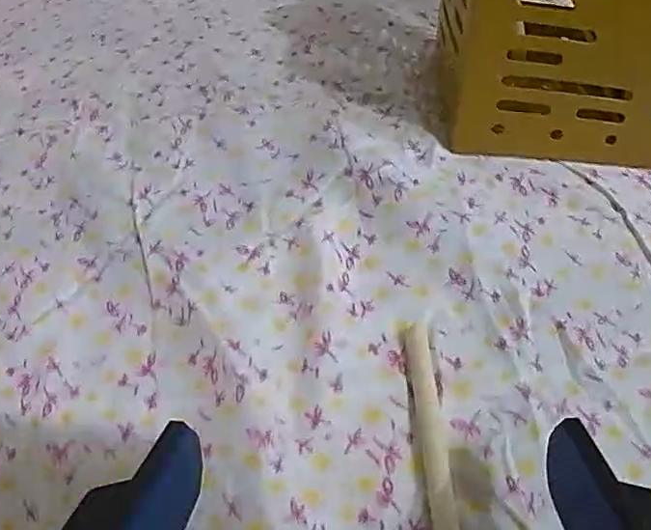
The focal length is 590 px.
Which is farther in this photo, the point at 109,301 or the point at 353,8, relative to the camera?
the point at 353,8

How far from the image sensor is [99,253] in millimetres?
184

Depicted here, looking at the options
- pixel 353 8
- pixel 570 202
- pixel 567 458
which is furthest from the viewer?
pixel 353 8

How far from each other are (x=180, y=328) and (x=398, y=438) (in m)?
0.07

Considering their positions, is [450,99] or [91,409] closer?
[91,409]

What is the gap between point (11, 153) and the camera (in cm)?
21.9

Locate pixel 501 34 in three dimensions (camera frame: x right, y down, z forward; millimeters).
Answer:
(57, -77, 180)

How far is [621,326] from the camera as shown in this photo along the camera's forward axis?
164mm

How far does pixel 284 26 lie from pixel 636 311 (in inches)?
8.05

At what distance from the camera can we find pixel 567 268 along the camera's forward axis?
17.8 cm

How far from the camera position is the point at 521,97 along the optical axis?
0.649 ft

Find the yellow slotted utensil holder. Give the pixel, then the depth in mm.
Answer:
[642, 13], 166 mm

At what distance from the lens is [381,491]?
0.14 meters

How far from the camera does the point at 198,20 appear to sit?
11.03 inches

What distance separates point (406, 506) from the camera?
0.13 meters

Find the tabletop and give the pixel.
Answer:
(34,205)

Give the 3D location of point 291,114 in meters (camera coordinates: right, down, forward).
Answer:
(-0.014, -0.058, 0.227)

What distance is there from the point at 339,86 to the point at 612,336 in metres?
0.15

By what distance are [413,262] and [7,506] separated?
0.14 metres
